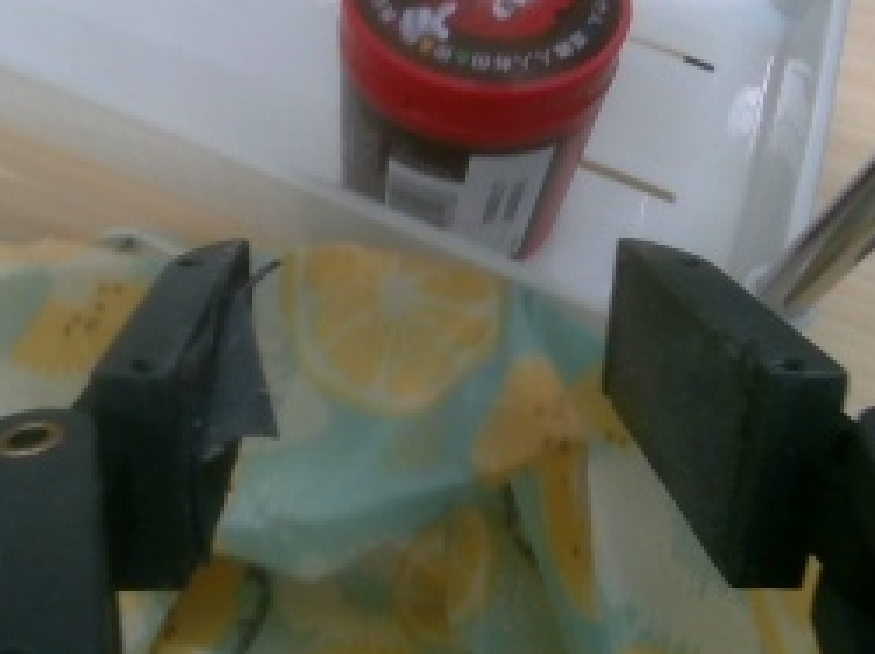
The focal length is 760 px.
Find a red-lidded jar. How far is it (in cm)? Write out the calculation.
Location: (484, 22)
Endpoints: (344, 12), (597, 114)
Apparent size = sqrt((597 - 344)^2 + (114 - 12)^2) = 273 px
Real size ≈ 6.0 cm
Depth = focal length * real size / apparent size = 760 * 6.0 / 273 = 16.7 cm
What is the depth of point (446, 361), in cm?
14.1
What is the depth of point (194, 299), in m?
0.086
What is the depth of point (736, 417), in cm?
7.4
